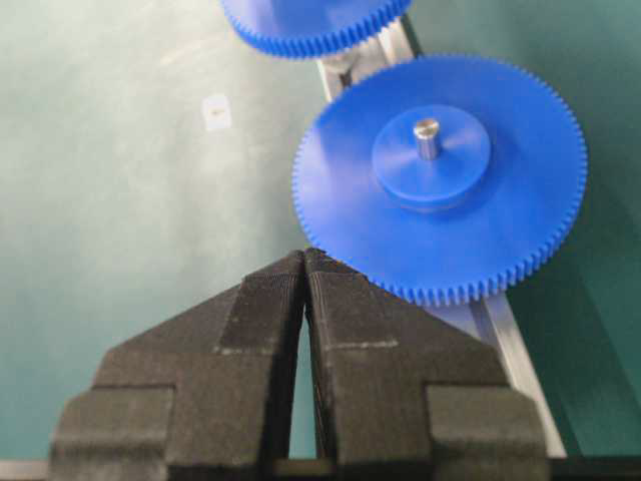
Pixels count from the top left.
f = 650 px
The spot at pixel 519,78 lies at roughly 34 centimeters from the camera.
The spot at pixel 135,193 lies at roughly 44 centimeters from the camera.
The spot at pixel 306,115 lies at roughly 44 centimeters from the camera.
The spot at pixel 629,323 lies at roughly 32 centimeters from the camera.
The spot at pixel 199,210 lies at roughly 42 centimeters from the camera.
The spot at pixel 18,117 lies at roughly 51 centimeters from the camera.
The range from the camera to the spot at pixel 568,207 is 30 centimeters.
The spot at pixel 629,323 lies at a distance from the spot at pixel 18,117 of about 45 centimeters.
